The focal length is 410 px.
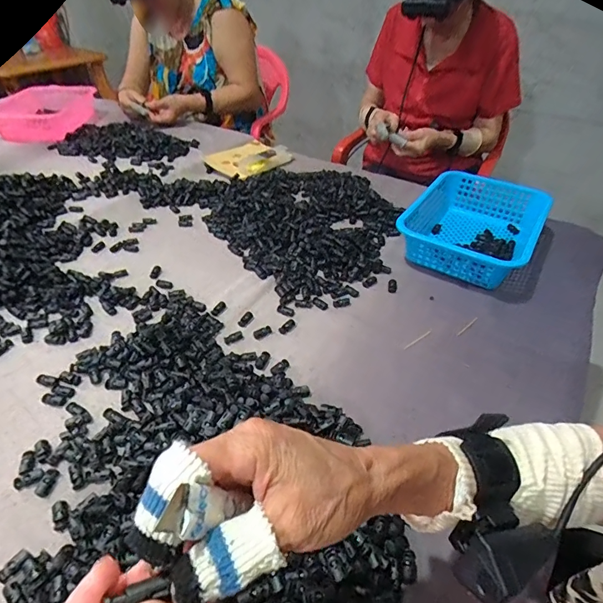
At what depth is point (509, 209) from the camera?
32.91 inches

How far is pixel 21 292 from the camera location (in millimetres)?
666

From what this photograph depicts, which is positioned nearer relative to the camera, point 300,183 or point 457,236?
point 457,236

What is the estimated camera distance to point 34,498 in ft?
1.418

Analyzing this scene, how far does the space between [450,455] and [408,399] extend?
0.927ft

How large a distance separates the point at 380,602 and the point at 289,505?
9.83 inches

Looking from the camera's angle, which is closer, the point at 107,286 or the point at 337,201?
the point at 107,286

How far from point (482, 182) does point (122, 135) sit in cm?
92.9

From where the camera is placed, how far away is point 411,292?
2.261 feet

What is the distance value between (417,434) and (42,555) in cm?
40.8

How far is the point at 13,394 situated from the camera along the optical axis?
532 mm

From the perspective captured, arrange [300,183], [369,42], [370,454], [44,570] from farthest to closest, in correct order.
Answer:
1. [369,42]
2. [300,183]
3. [44,570]
4. [370,454]

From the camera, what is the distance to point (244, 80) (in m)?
1.280

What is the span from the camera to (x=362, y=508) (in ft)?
0.655

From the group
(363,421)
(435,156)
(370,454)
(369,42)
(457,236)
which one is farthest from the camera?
(369,42)

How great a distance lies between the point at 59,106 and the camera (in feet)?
4.181

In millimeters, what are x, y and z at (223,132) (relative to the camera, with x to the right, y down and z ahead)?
(-220, -478, 1162)

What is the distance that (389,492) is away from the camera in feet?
0.705

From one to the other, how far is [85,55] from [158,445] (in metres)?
2.529

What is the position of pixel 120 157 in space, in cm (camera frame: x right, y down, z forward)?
(-46.5, -37.1, 106.9)

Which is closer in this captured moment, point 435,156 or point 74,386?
point 74,386

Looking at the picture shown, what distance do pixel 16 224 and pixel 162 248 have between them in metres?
0.268

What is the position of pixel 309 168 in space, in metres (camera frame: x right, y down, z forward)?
(0.022, -0.345, 1.058)
